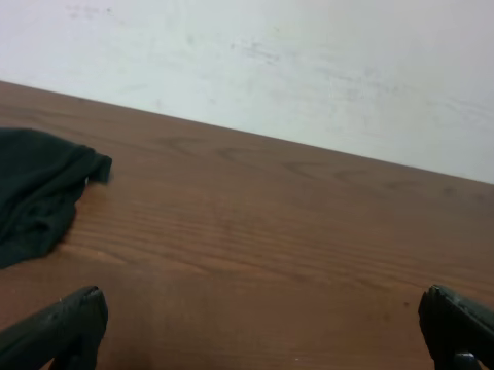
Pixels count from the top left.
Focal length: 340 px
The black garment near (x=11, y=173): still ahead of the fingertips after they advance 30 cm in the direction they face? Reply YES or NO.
NO
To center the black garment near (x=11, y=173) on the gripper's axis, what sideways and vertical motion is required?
left 24.1 cm, down 5.5 cm
